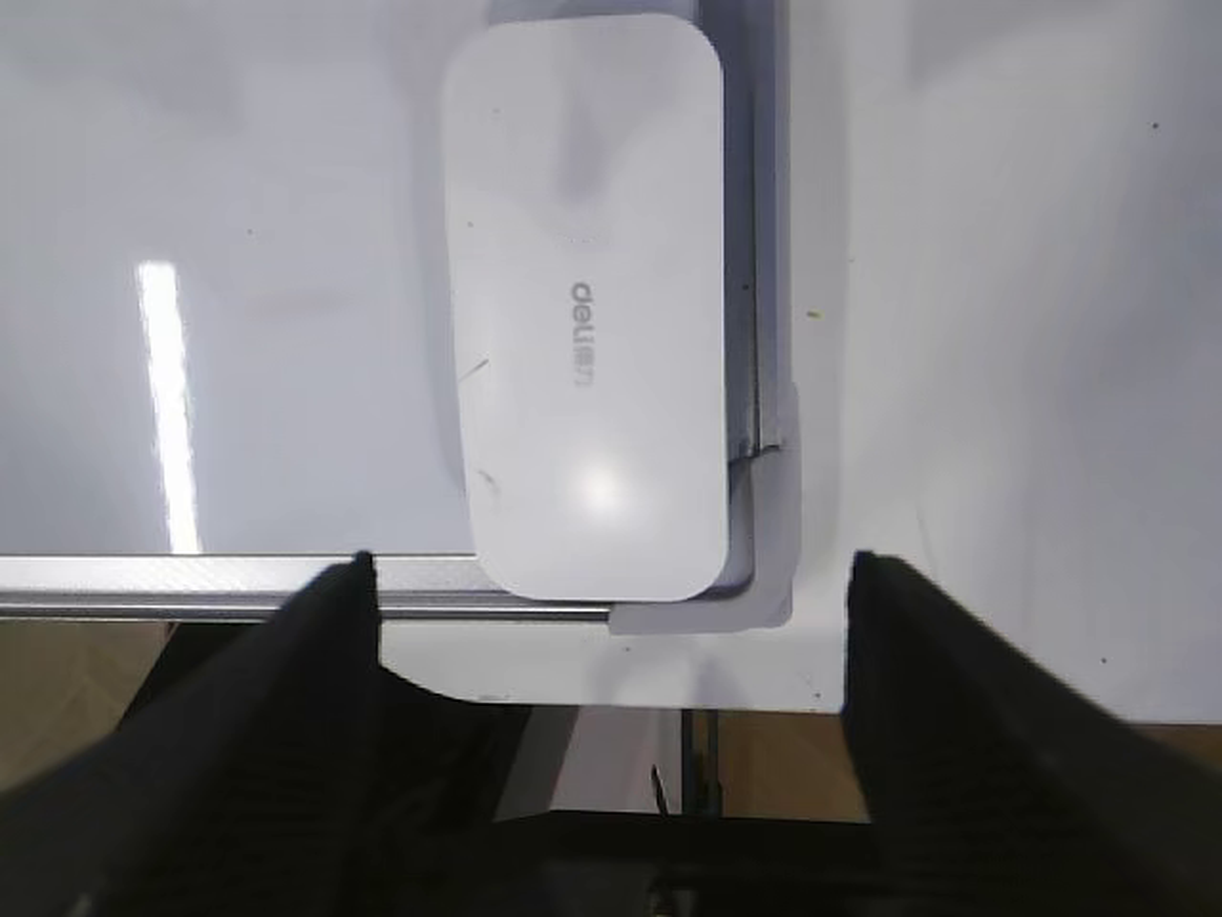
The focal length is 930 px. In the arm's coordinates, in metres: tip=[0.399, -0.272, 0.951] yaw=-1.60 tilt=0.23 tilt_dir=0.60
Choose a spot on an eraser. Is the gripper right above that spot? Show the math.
Eraser: at (589, 308)
Where the gripper would land: (653, 441)
Error right in the image ≈ -0.015 m
Error up in the image ≈ 0.029 m
Image right, in the arm's axes = (cos(yaw), sin(yaw)) = (cos(-1.60), sin(-1.60)) = (-0.029, -1.000)
Image up, in the arm's axes = (-sin(yaw), cos(yaw)) = (1.000, -0.029)
Move = error right × image right + error up × image up = -0.015 × (-0.029, -1.000) + 0.029 × (1.000, -0.029) = (0.029, 0.014) m
New position = tip + move = (0.399, -0.272) + (0.029, 0.014) = (0.428, -0.258) m
Length of the move = √(0.029² + 0.014²) = 0.032 m
Lined up (within 0.02 m)? 0.032 ≥ 0.02, so no
